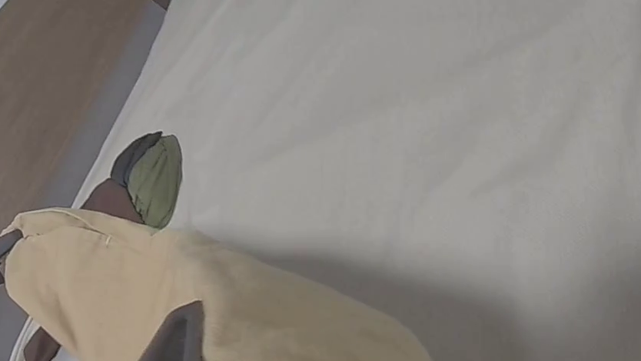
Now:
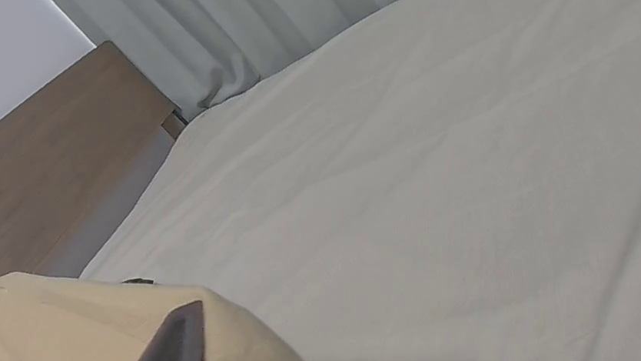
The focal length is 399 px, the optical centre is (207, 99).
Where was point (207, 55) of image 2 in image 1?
out of view
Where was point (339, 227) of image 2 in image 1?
[334, 22]
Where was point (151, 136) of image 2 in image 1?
[141, 10]
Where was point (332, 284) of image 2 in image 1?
[334, 75]
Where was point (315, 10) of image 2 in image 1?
out of view
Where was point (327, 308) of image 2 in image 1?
[332, 98]
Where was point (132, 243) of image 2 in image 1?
[141, 108]
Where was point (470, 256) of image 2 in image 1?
[477, 6]
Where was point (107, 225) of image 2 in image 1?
[116, 104]
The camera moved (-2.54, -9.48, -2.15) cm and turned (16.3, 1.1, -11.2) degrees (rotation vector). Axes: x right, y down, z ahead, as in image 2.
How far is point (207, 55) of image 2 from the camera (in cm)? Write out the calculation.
Match in image 1: out of view, so can't triangulate
Depth ≈ 143.0 cm
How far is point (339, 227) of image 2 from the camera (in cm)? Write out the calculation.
Match in image 1: (334, 22)
Lens distortion: too large to triangulate
Depth ≈ 48.8 cm
